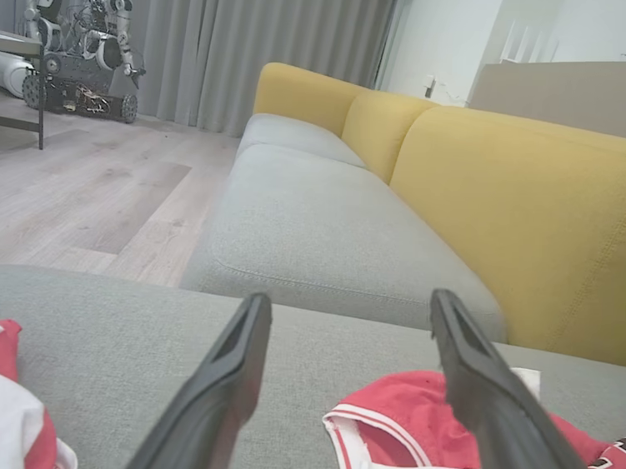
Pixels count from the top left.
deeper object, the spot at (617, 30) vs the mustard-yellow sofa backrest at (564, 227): spot at (617, 30)
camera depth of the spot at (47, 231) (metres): 1.3
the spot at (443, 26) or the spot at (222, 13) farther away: spot at (222, 13)
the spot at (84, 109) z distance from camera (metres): 2.9
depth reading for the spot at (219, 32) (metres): 3.4
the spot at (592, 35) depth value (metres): 1.5
